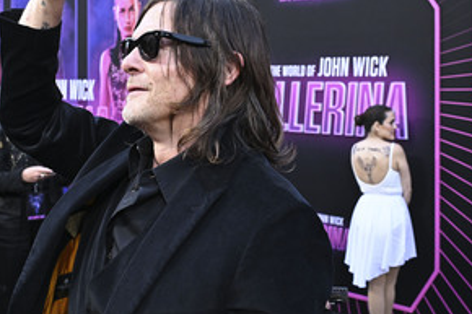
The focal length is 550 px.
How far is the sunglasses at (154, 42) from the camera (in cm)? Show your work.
Endpoints: (122, 57), (201, 38)
Real size ≈ 12.3 cm
Size in pixels = √((201 - 122)² + (57 - 38)²) = 81 px
Distance from the camera = focal length × real size / size in pixels = 550 × 12.3 / 81 = 83.5 cm
